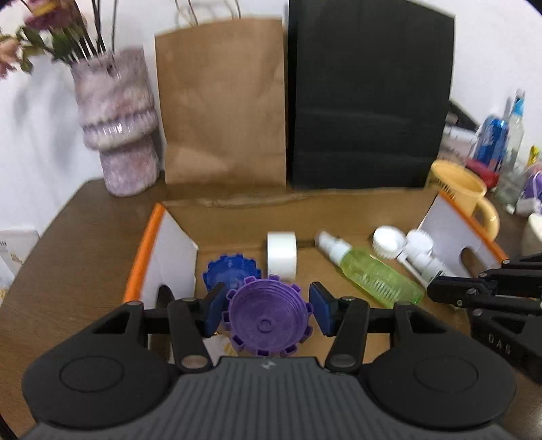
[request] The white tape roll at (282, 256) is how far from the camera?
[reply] 22.3 cm.
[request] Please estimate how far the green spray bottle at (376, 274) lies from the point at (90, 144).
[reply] 42.7 cm.
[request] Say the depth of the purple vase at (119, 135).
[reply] 31.0 cm.
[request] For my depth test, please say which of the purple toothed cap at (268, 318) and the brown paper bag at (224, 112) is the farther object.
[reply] The brown paper bag.
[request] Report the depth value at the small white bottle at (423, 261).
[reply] 23.9 cm.
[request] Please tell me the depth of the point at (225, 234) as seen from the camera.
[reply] 26.6 cm.
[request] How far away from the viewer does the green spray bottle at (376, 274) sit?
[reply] 22.7 cm.
